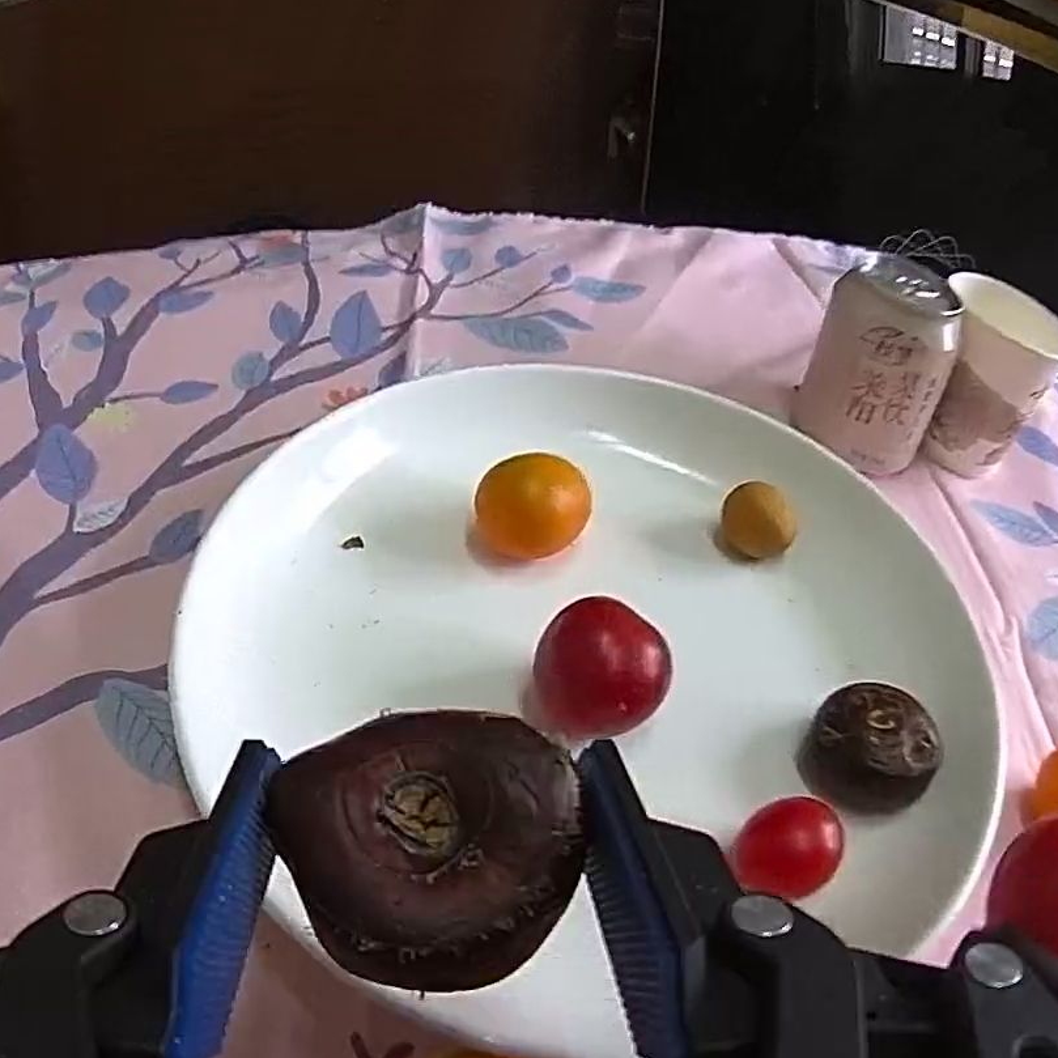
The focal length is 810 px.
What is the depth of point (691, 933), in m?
0.077
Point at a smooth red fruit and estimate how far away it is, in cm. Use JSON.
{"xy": [599, 665], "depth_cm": 21.3}
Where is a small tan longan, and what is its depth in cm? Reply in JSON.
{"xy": [759, 519], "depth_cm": 27.2}
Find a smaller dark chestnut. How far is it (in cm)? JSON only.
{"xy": [875, 746], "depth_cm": 20.2}
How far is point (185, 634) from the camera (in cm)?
21.6
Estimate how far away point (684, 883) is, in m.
0.087
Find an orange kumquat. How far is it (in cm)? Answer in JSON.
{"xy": [532, 505], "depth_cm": 26.1}
